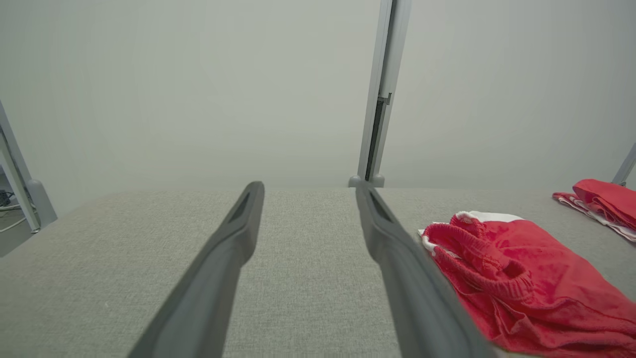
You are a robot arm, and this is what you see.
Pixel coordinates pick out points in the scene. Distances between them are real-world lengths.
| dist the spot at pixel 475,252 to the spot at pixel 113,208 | 51.2cm |
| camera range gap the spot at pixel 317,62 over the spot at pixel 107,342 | 48.7cm |
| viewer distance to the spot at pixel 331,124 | 75.5cm |
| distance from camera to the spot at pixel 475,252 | 24.4cm |
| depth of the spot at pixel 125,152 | 74.9cm |
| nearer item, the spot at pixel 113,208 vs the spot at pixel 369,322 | the spot at pixel 369,322 |
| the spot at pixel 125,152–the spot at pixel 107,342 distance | 75.5cm |
